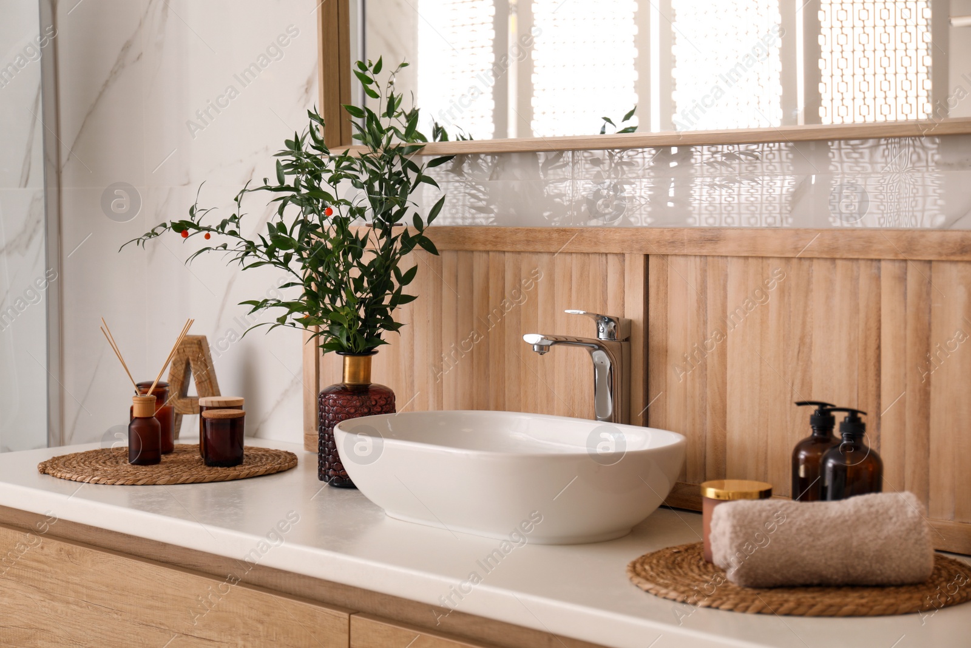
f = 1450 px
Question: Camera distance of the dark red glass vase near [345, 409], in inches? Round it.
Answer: 79in.

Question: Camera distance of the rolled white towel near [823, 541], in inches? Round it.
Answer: 59in.

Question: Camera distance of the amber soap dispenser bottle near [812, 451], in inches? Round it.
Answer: 66in.

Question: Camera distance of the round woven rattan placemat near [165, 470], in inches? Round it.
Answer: 81in.

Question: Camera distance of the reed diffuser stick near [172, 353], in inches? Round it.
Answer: 86in.

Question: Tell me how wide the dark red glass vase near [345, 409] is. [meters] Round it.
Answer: 0.11m.

